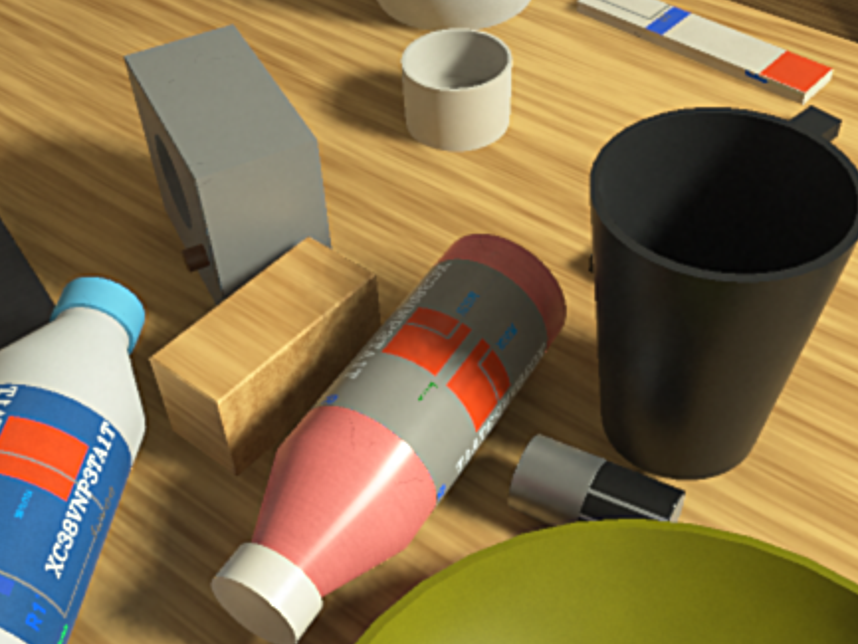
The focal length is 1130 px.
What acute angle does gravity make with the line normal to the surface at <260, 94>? 0 deg.
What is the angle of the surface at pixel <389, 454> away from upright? 57 deg.
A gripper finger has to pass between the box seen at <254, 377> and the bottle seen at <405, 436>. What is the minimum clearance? 1.1 centimeters.
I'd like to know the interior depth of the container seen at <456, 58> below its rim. 2.4 centimeters.
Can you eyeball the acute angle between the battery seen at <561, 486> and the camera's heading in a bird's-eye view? 60 deg.
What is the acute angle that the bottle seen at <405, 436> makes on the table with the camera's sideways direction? 59 deg.
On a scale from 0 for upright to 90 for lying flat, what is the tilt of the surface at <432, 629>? 40 deg.
